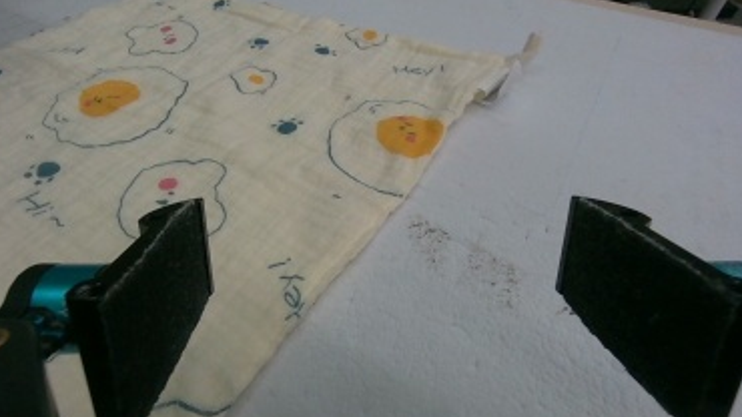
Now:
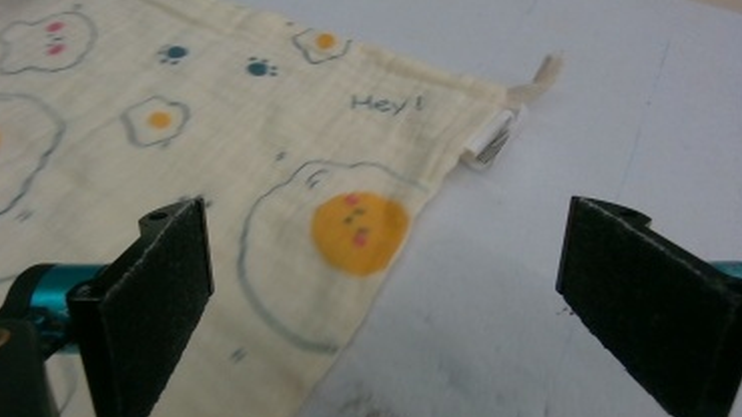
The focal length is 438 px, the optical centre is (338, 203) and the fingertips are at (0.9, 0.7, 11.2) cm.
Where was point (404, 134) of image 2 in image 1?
[433, 85]
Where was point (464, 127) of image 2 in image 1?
[476, 78]
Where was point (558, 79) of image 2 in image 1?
[540, 50]
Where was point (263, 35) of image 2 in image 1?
[323, 32]
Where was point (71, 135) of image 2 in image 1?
[193, 87]
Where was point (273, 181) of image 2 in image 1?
[345, 110]
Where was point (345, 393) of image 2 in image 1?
[410, 220]
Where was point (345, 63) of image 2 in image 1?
[386, 48]
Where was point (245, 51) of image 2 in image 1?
[311, 41]
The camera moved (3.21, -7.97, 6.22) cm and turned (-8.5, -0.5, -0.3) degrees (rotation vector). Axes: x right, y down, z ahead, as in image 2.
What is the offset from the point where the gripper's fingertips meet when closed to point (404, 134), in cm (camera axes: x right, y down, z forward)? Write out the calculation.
Match in image 1: (433, 85)
Lens distortion: small
With the camera's turn undone = (433, 85) rotated by (8.5, 0.5, 0.3) degrees = (443, 12)
Parallax in y = 12 − 134 = -122 px
Pixels from centre = 12 − 203 = -191 px
Depth = (focal length × move down − pixels from centre × move ahead) ÷ parallax = (438 × (-7.97) − (-191) × 6.22) ÷ (-122) = (-3490.86 − (-1188.02)) ÷ (-122) = -2302.84 ÷ (-122) = 18.9 cm
Right of the camera = (x − centre x) × depth ÷ focal length = (404 − 338) × 18.9 ÷ 438 = 2.8 cm
Down from the camera = (y − centre y) × depth ÷ focal length = (134 − 203) × 18.9 ÷ 438 = -3.0 cm
From the fingertips = (right, down, depth) − fingertips = (2.8, -3.0, 18.9) − (0.9, 0.7, 11.2) = (1.9, -3.7, 7.7) cm
Between the fingers? no
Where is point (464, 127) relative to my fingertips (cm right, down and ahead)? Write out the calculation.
Match in image 1: (476, 78)
Lens distortion: small
With the camera's turn undone = (476, 78) rotated by (8.5, 0.5, 0.3) degrees = (489, 4)
Parallax in y = 4 − 127 = -123 px
Pixels from centre = 4 − 203 = -199 px
Depth = (focal length × move down − pixels from centre × move ahead) ÷ parallax = (438 × (-7.97) − (-199) × 6.22) ÷ (-123) = (-3490.86 − (-1237.78)) ÷ (-123) = -2253.08 ÷ (-123) = 18.3 cm
Right of the camera = (x − centre x) × depth ÷ focal length = (464 − 338) × 18.3 ÷ 438 = 5.3 cm
Down from the camera = (y − centre y) × depth ÷ focal length = (127 − 203) × 18.3 ÷ 438 = -3.2 cm
From the fingertips = (right, down, depth) − fingertips = (5.3, -3.2, 18.3) − (0.9, 0.7, 11.2) = (4.4, -3.9, 7.1) cm
Between the fingers? no
